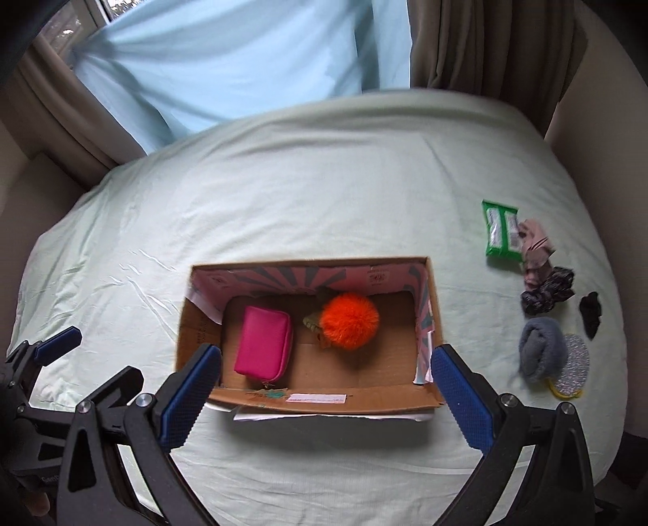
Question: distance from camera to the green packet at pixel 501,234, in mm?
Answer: Estimated at 326 mm.

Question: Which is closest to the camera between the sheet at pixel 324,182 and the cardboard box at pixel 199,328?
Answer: The cardboard box is in front.

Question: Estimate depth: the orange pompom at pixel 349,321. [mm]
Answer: About 291 mm from the camera.

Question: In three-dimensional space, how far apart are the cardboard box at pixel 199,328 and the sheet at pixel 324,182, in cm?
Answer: It comes to 34.6 cm.

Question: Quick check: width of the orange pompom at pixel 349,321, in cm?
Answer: I'd estimate 7.4 cm.

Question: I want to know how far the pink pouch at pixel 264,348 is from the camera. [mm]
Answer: 315 mm from the camera.

